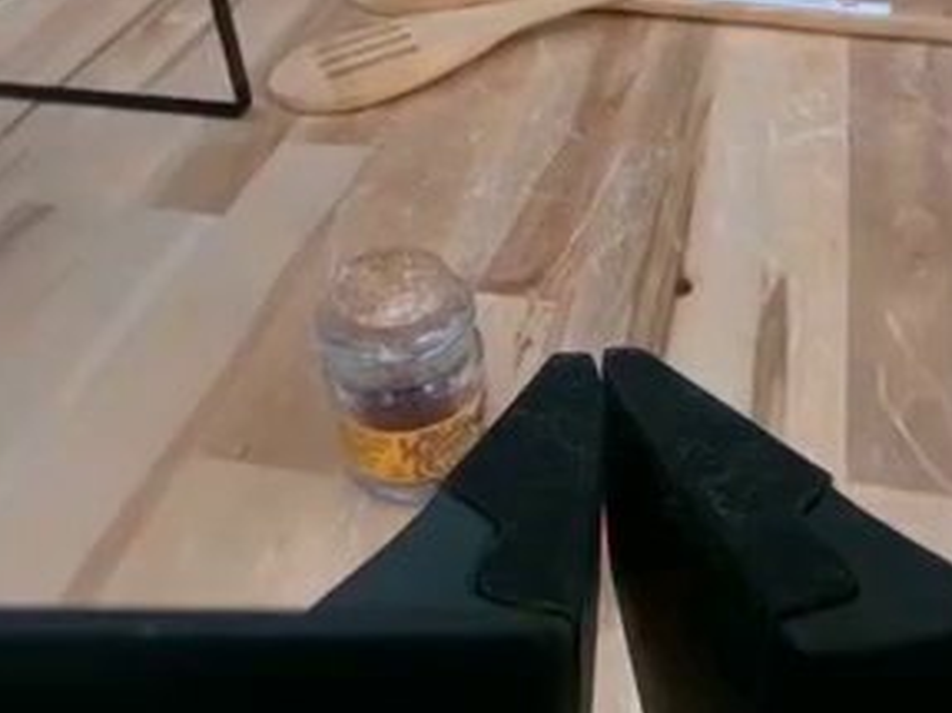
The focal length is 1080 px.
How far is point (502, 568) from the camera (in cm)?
6.2
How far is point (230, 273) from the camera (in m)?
0.372
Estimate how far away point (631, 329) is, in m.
0.329
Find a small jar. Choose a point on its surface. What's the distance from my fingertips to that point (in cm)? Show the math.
Where the fingertips would meet: pixel (575, 413), depth ≈ 11.0 cm
Small jar: pixel (396, 376), depth ≈ 25.8 cm
Ahead = object depth - fingertip depth = 25.8 - 11.0 = 14.8 cm
Right of the fingertips ≈ -2.9 cm
Down from the fingertips ≈ 1.7 cm
Straight-line distance = √(ahead² + right² + down²) = √(14.8² + (-2.9)² + 1.7²) = 15.2 cm
